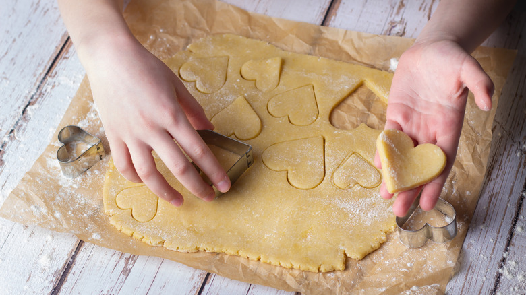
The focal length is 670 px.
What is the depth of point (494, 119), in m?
0.680
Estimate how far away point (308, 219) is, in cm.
62.5
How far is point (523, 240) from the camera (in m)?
0.620
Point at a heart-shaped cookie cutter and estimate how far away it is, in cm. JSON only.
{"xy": [230, 147], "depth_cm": 66.3}
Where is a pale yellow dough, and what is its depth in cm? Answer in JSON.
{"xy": [286, 170], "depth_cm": 65.6}
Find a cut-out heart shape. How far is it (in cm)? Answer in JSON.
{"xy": [407, 161], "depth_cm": 57.7}
